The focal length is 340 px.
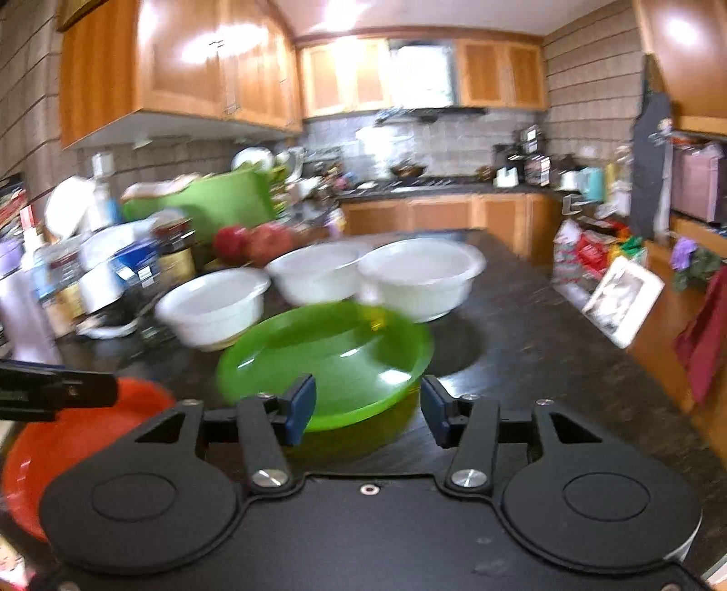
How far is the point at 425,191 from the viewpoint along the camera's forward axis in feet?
8.133

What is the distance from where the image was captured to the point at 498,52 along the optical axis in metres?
2.168

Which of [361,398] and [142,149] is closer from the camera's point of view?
[361,398]

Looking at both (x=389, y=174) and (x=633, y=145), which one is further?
(x=389, y=174)

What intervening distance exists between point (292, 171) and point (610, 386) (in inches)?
107.99

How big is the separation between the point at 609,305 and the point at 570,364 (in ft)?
4.479

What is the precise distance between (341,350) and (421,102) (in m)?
2.715

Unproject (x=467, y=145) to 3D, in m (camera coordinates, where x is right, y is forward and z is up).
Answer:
(0.874, 2.837, 1.419)

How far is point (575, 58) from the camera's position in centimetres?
173.2

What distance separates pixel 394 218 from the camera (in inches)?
101.24

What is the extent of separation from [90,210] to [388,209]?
226.9 centimetres

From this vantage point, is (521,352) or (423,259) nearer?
(521,352)

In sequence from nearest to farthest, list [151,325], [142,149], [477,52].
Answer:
[151,325]
[142,149]
[477,52]

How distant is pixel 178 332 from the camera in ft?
1.038

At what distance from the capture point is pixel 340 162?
2.882 m

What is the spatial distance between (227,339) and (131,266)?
0.796 ft

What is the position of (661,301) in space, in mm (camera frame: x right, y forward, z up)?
(1302, 1119, -13)

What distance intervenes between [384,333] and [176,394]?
8.45 inches

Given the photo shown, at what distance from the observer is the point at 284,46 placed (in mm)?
1851

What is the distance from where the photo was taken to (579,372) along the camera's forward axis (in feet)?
0.837

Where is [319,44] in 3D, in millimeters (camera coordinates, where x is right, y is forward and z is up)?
(-448, 2196, 2097)

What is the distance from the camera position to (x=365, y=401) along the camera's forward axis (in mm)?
253

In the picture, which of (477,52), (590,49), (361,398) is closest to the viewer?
(361,398)
